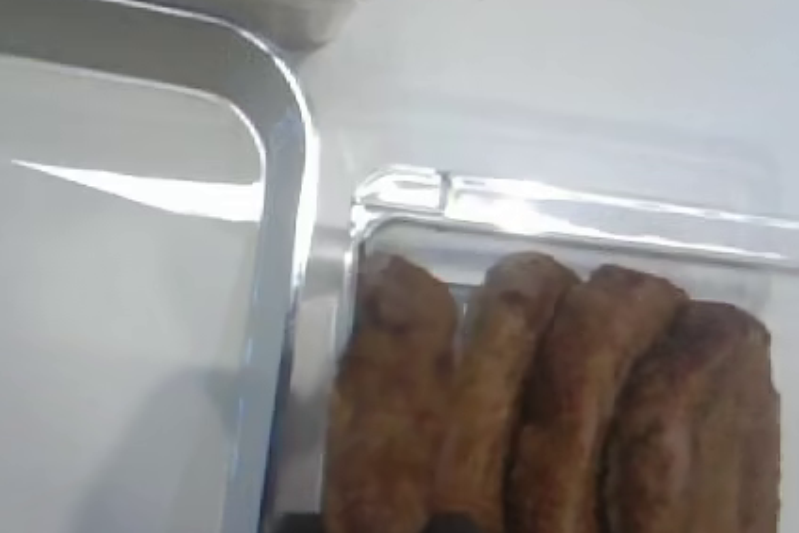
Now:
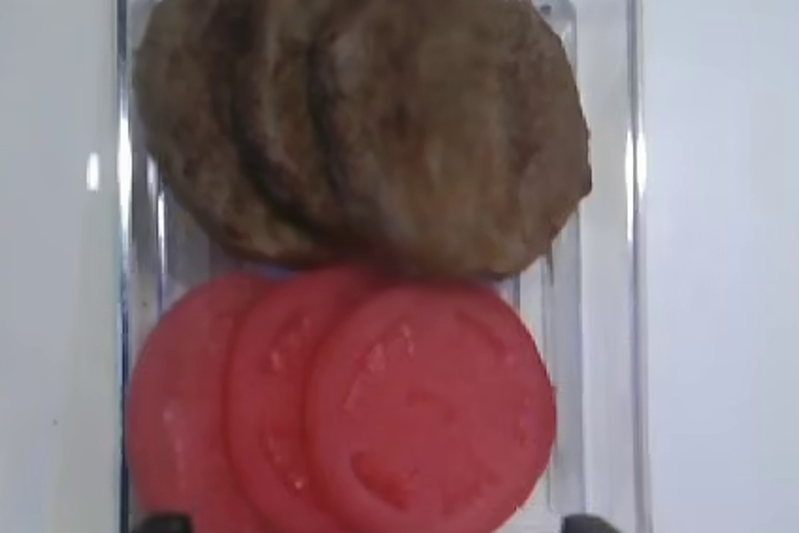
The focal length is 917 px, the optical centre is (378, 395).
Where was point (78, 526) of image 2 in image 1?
out of view
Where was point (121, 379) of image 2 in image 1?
out of view
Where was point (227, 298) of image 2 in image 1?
out of view
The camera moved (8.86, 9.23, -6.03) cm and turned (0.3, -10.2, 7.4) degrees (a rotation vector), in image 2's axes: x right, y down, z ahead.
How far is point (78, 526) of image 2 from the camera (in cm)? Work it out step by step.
Same point in image 1: out of view, so can't triangulate
Depth by eye ≈ 29.2 cm
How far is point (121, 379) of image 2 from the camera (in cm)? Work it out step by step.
Same point in image 1: out of view, so can't triangulate
Depth by eye ≈ 29.2 cm
